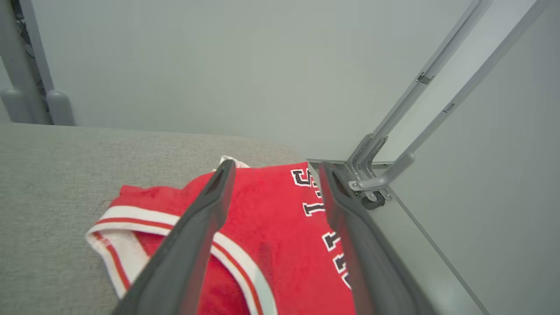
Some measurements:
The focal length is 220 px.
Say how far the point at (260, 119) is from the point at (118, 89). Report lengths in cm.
About 35.5 cm, straight-line.
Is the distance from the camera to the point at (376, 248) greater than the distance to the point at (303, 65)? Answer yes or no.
no
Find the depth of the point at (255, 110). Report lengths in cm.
Roughly 62.7 cm.
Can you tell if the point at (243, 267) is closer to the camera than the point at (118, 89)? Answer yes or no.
yes
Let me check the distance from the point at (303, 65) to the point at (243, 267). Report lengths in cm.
They're about 53.5 cm apart.
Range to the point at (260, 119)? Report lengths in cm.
Depth: 65.3 cm.
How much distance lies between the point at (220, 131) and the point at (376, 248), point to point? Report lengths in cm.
It's about 61.7 cm.
